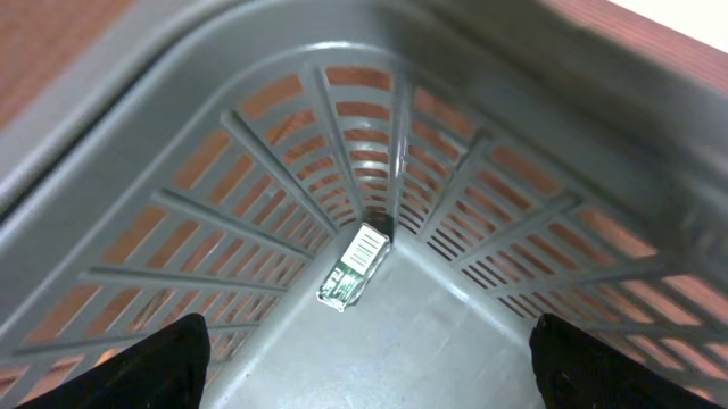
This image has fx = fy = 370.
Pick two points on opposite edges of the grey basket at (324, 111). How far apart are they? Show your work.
True span ≈ 18.2 cm
Edges: (16, 203), (671, 203)
Span in pixels = 671 − 16 = 655 px
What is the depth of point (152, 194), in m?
0.127
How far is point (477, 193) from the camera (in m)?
0.172
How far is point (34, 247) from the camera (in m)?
0.105
